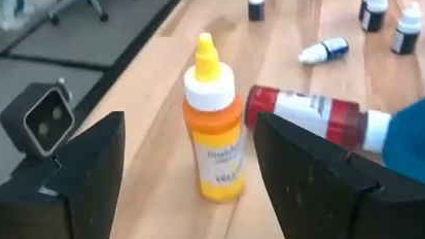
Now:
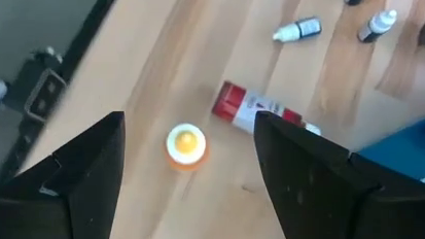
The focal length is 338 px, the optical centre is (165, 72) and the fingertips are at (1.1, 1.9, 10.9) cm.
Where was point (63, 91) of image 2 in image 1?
[73, 127]
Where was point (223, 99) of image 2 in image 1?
[254, 101]
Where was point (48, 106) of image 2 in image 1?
[53, 136]
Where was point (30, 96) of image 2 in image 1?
[27, 108]
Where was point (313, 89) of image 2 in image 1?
[363, 96]
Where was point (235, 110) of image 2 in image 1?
[271, 107]
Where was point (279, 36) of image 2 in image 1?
[305, 58]
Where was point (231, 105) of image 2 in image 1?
[264, 104]
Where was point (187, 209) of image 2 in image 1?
out of view
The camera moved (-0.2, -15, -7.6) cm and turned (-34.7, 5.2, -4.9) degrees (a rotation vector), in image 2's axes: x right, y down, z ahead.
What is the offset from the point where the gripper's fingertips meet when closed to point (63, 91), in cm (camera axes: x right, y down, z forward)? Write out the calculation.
Same point in image 1: (73, 127)
Lens distortion: small
Corrected for the turn = (73, 127) rotated by (34.7, -5.2, 4.9) degrees = (32, -102)
Parallax in y = -102 - 91 = -193 px
Pixels from centre = -102 - 72 = -174 px
Depth = (focal length × move down - pixels from centre × move ahead) / parallax = (338 × (-15) - (-174) × (-7.6)) / (-193) = (-5070 - 1322.4) / (-193) = -6392.4 / (-193) = 33.1 cm
Right of the camera = (x - centre x) × depth / focal length = (63 - 165) × 33.1 / 338 = -10.0 cm
Down from the camera = (y - centre y) × depth / focal length = (91 - 72) × 33.1 / 338 = 1.9 cm
Offset = (right, down, depth) - fingertips = (-10.0, 1.9, 33.1) - (1.1, 1.9, 10.9) = (-11.1, 0.0, 22.2) cm
Between the fingers? no
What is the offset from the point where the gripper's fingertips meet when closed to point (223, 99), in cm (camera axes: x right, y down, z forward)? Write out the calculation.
Same point in image 1: (254, 101)
Lens distortion: small
Corrected for the turn = (254, 101) rotated by (34.7, -5.2, 4.9) degrees = (238, -112)
Parallax in y = -112 - 99 = -211 px
Pixels from centre = -112 - 72 = -184 px
Depth = (focal length × move down - pixels from centre × move ahead) / parallax = (338 × (-15) - (-184) × (-7.6)) / (-211) = (-5070 - 1398.4) / (-211) = -6468.4 / (-211) = 30.7 cm
Right of the camera = (x - centre x) × depth / focal length = (223 - 165) × 30.7 / 338 = 5.3 cm
Down from the camera = (y - centre y) × depth / focal length = (99 - 72) × 30.7 / 338 = 2.5 cm
Offset = (right, down, depth) - fingertips = (5.3, 2.5, 30.7) - (1.1, 1.9, 10.9) = (4.2, 0.6, 19.8) cm
Between the fingers? no
